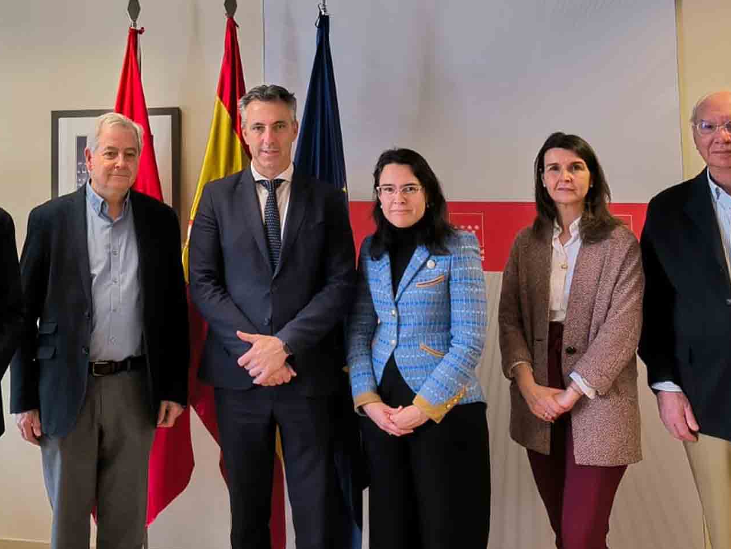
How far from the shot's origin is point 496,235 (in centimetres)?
276

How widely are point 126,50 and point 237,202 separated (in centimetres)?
140

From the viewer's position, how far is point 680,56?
107 inches

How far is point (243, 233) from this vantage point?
191 cm

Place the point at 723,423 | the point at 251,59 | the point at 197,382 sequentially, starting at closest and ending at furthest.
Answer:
the point at 723,423, the point at 197,382, the point at 251,59

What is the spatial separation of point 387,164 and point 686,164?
4.91 feet

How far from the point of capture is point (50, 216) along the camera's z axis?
6.37ft

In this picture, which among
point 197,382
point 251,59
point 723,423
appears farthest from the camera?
point 251,59

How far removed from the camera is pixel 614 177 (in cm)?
272

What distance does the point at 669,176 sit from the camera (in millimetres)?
2681

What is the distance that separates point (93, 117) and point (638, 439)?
272 cm

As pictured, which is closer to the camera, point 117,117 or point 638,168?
point 117,117

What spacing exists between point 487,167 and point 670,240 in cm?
99

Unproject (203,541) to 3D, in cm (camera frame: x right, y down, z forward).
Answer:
(-76, 124, 285)

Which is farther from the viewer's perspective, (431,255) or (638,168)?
(638,168)

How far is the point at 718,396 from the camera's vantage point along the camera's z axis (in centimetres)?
180

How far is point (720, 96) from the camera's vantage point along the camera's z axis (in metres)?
1.88

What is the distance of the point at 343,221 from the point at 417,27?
50.8 inches

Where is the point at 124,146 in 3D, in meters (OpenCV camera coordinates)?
(-0.78, -0.41, 1.97)

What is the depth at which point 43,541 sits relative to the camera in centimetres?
292

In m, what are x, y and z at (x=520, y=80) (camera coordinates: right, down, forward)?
(0.68, -0.85, 2.78)

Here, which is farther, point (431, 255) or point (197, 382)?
point (197, 382)

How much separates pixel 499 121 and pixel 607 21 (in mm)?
619
